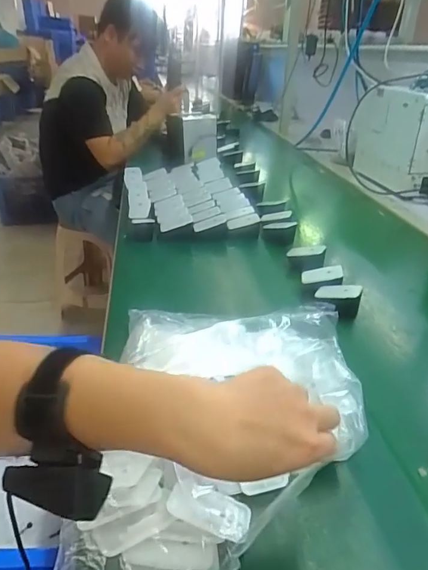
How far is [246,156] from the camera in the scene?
1.564 meters

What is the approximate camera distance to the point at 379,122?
44.51 inches

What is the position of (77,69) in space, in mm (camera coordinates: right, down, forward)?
(-387, -612, 1248)

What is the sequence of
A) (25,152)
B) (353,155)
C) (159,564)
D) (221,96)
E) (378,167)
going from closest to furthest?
(159,564) → (378,167) → (353,155) → (25,152) → (221,96)

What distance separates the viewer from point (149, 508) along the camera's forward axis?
350 mm

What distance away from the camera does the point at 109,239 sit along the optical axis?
5.123 feet

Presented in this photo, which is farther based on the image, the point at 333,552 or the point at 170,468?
the point at 170,468

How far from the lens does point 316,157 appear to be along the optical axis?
147.3cm

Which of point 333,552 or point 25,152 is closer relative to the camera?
point 333,552

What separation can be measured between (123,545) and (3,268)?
1.992 meters

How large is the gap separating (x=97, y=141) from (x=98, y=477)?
1.192m

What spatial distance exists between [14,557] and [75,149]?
142.7 cm

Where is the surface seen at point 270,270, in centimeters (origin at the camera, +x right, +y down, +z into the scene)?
(10.4, -2.6, 78.4)

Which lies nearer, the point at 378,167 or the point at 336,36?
the point at 378,167

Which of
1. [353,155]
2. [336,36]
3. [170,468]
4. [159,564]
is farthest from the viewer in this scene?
[336,36]

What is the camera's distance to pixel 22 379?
0.917 ft

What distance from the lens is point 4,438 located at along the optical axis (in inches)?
11.23

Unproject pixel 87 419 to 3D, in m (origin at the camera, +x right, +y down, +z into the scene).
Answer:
(-0.077, 0.082, 0.265)

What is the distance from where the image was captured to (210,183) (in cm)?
106.0

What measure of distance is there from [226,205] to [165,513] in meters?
0.689

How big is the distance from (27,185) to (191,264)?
189.4cm

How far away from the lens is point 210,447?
25.0 cm

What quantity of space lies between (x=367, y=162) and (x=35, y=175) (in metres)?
1.736
